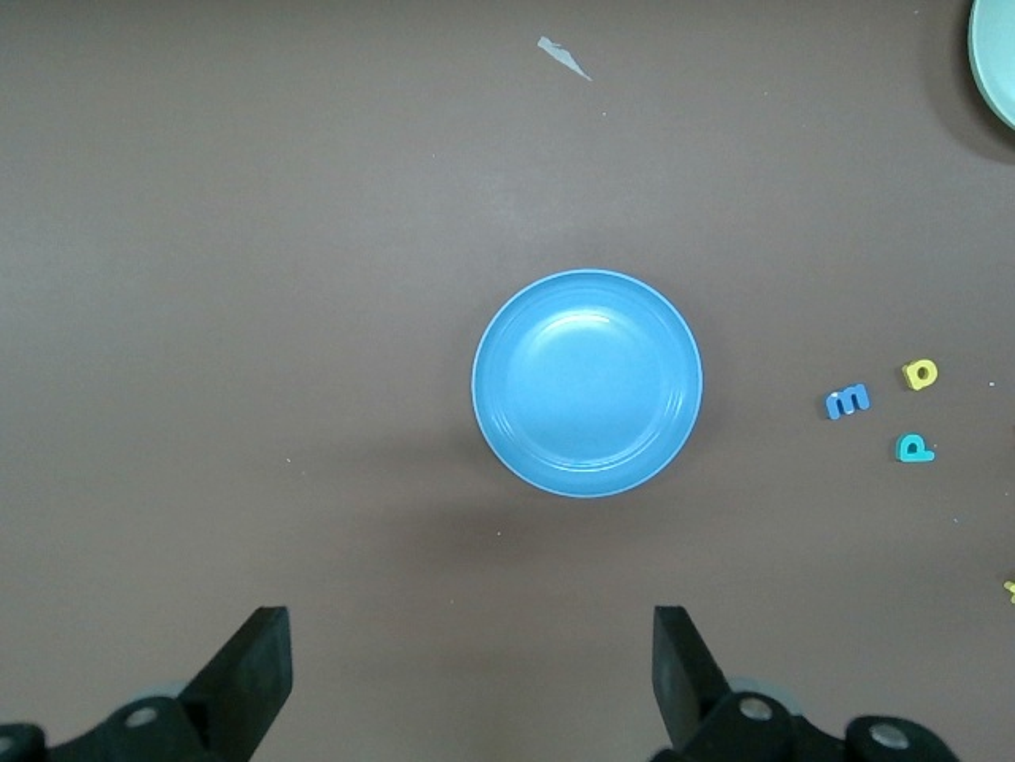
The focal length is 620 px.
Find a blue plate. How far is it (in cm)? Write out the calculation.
Location: (587, 372)
Opposite edges: (473, 383), (701, 383)
Apparent span = 701 - 473 = 228 px
Actual span ≈ 19.5 cm
Depth = focal length × actual span / apparent span = 620 × 19.5 / 228 = 53.0 cm
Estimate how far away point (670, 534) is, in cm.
56.9
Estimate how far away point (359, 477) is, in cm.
56.6
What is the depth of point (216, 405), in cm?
55.9
